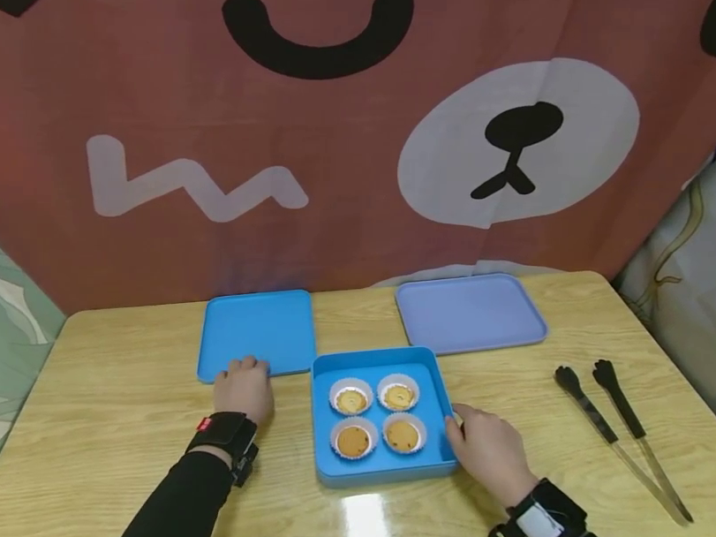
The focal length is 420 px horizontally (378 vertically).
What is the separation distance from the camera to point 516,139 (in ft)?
1.851

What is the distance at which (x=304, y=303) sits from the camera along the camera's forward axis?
749 millimetres

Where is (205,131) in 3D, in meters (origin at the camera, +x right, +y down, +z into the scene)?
(-0.182, -0.182, 0.502)

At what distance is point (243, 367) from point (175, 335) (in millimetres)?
192

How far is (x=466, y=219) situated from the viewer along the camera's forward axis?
0.672m

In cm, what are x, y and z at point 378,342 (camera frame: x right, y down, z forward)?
(3.3, 13.7, 68.8)

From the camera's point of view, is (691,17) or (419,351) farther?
(419,351)

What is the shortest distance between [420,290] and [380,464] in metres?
0.340

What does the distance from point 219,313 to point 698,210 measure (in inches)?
31.98

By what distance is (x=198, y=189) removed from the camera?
561mm

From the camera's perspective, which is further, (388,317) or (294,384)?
(388,317)

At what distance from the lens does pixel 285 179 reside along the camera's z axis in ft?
1.838

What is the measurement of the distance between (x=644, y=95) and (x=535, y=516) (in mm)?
553

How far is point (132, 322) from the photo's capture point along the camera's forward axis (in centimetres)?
75.2

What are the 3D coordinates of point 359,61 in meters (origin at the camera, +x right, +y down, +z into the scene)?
(0.002, -0.247, 0.452)

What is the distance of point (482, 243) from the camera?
2.376ft

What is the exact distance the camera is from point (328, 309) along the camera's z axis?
2.536 ft

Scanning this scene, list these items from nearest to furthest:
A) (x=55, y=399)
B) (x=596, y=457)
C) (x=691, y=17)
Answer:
(x=691, y=17), (x=596, y=457), (x=55, y=399)

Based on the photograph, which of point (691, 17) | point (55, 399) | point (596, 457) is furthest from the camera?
point (55, 399)

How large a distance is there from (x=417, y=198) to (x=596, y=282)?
0.427 m

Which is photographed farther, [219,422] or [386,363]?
[386,363]

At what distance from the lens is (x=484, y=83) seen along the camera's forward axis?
1.631 ft

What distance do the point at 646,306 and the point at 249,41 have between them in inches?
30.58
